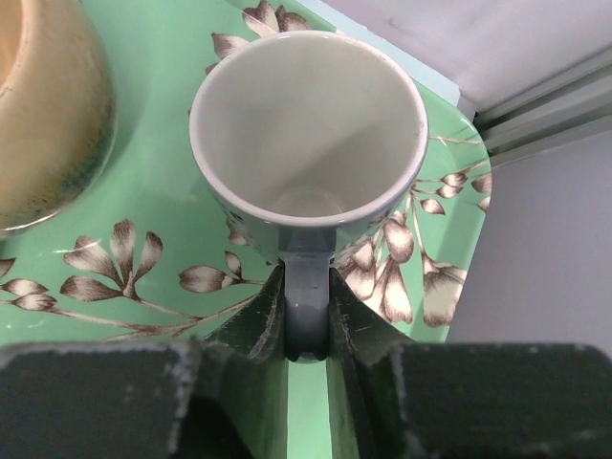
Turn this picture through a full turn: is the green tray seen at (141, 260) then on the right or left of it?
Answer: left
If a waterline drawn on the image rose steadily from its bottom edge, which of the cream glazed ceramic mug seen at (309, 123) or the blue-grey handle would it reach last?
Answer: the cream glazed ceramic mug
